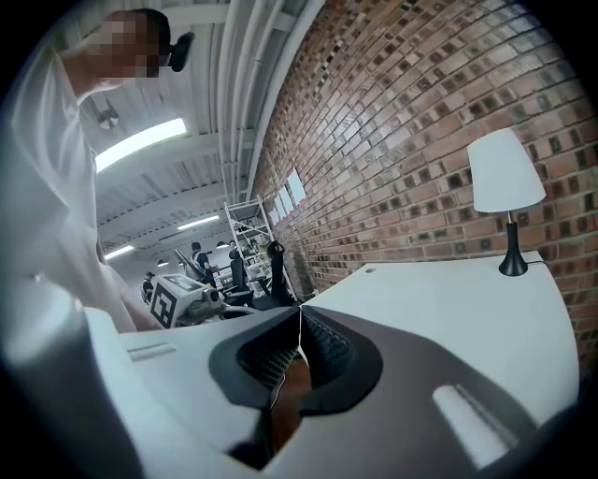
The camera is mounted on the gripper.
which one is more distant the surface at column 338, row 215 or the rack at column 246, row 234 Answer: rack at column 246, row 234
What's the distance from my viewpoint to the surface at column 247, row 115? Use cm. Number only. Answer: 131.9
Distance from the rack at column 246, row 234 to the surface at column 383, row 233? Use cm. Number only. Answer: 224.6
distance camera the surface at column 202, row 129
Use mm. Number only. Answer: 1568
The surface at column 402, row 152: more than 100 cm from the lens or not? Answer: No.
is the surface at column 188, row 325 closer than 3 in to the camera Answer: No.
